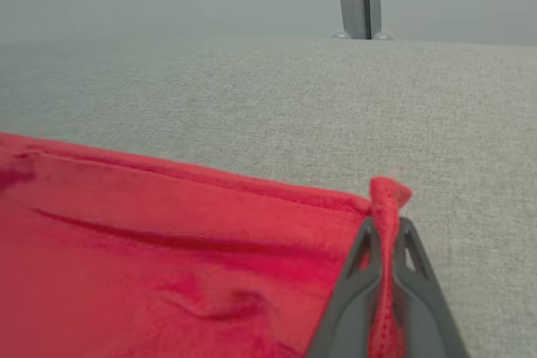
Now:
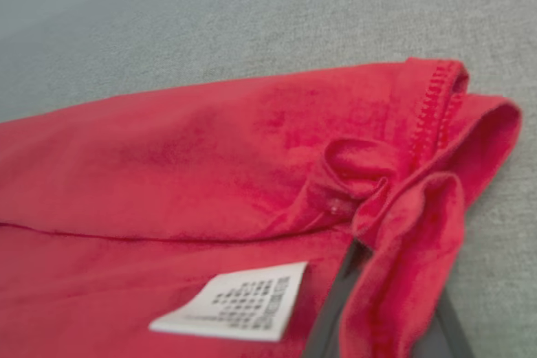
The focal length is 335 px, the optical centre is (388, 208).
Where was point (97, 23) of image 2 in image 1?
[52, 101]
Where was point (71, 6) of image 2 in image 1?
[38, 53]
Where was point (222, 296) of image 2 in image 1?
out of view
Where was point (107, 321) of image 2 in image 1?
out of view
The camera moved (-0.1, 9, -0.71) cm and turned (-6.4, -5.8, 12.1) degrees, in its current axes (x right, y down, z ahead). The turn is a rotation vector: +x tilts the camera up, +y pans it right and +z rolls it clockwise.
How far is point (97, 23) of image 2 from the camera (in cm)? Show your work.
Same point in image 1: (52, 101)
Lens distortion: too large to triangulate
Estimated depth ≈ 24.8 cm
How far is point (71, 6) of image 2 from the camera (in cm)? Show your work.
Same point in image 1: (38, 53)
Lens distortion: too large to triangulate
Estimated depth ≈ 30.6 cm
